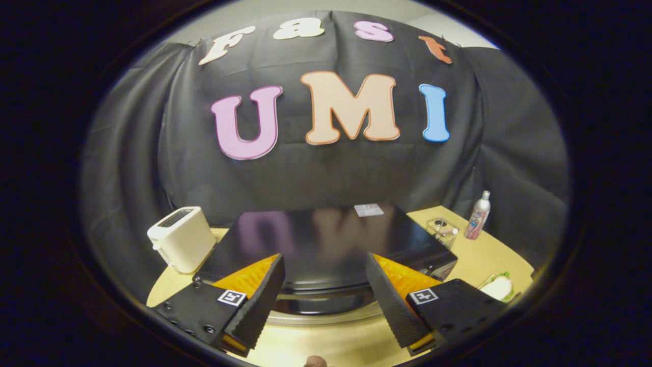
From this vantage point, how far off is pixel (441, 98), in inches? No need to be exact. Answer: 21 inches
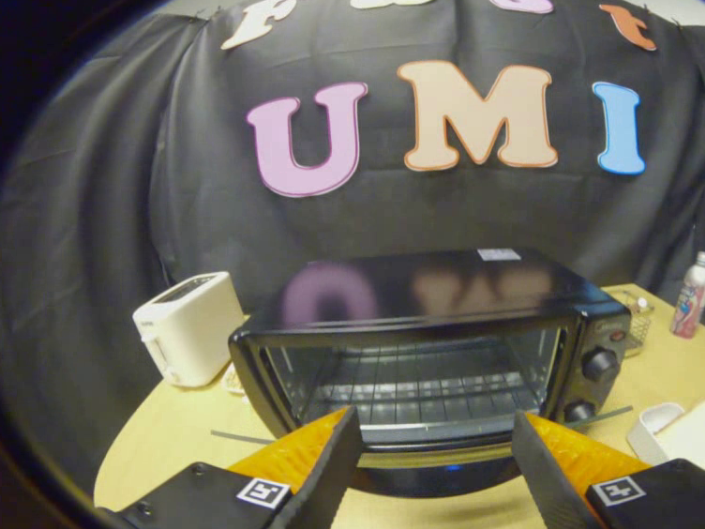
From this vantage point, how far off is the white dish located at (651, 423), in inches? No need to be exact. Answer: 7 inches
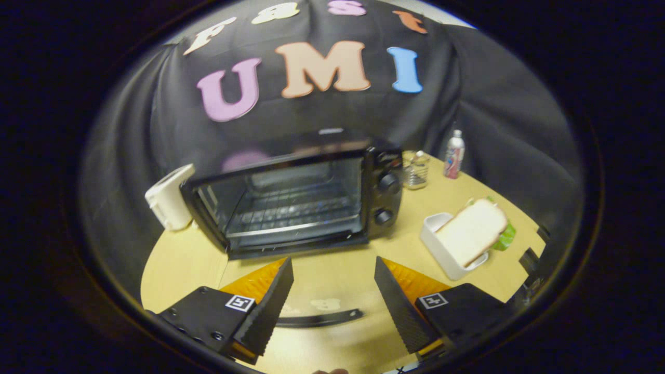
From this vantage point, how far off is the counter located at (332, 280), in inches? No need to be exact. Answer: 9 inches
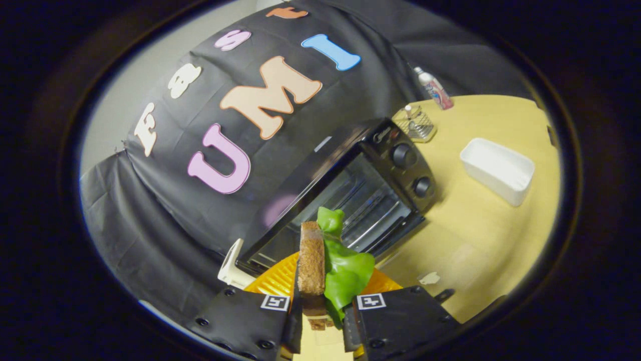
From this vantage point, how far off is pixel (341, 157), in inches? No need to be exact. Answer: 7 inches
